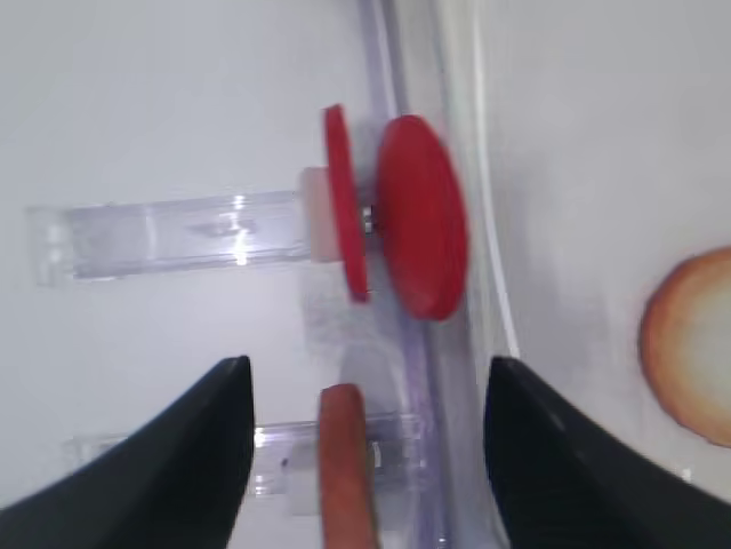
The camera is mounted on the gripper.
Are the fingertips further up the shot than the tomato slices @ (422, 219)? No.
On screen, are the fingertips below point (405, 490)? No.
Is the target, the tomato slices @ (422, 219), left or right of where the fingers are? Right, that's it.
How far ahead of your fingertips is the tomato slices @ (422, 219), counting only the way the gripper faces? It's 9 centimeters.
